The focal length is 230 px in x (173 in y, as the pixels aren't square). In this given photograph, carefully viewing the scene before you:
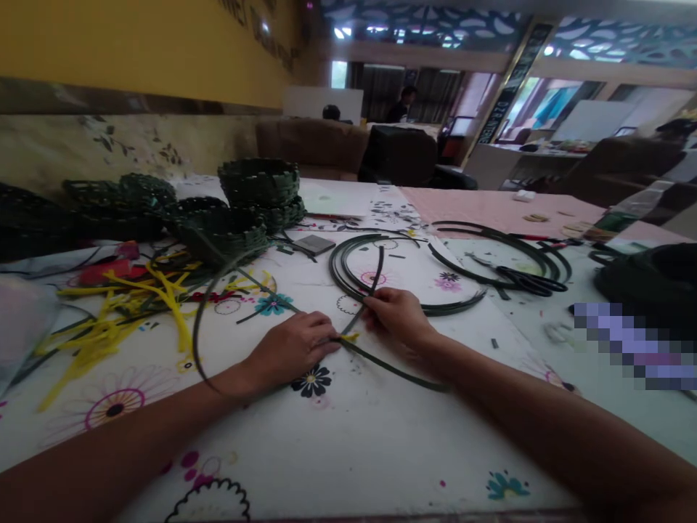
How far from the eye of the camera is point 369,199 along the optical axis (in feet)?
2.924

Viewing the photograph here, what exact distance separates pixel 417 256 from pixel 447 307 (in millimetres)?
198

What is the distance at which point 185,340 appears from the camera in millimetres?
304

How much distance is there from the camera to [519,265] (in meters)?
0.574

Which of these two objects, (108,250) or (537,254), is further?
(537,254)

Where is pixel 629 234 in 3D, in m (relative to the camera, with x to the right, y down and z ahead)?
(0.900, -0.113, 0.779)

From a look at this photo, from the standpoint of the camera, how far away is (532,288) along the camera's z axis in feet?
1.525

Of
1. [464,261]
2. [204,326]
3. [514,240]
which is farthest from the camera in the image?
[514,240]

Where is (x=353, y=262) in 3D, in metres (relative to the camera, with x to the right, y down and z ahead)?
(0.009, 0.005, 0.510)

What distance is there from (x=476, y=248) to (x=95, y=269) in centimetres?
88.6

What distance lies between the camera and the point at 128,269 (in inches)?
16.67

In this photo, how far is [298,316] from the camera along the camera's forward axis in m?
0.307

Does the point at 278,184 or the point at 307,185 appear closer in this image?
the point at 278,184

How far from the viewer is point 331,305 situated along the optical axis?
0.394 meters

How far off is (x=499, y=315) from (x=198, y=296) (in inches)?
20.92

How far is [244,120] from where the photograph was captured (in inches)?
61.87

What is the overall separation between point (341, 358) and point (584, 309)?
0.479 metres

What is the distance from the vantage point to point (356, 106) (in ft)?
8.129

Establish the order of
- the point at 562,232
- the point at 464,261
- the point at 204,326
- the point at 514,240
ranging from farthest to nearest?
the point at 562,232 > the point at 514,240 > the point at 464,261 > the point at 204,326

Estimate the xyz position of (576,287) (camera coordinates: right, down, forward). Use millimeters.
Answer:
(498, 76, 522)

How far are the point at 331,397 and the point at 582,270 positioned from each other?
2.259 ft

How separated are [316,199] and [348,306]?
0.589 meters

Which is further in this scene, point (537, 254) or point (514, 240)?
point (514, 240)
